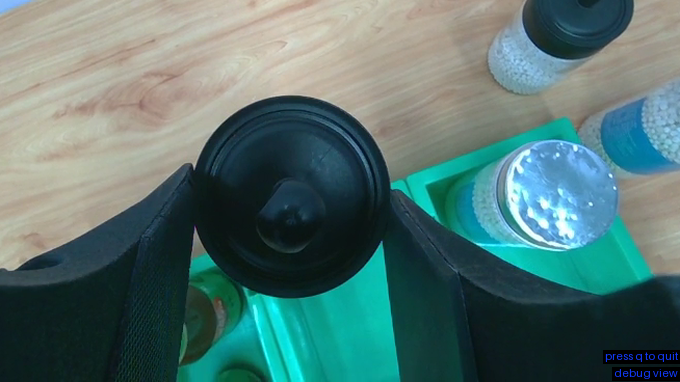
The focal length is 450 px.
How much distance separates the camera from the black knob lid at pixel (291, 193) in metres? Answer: roughly 0.116 metres
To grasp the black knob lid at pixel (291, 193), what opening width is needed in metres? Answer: roughly 0.056 metres
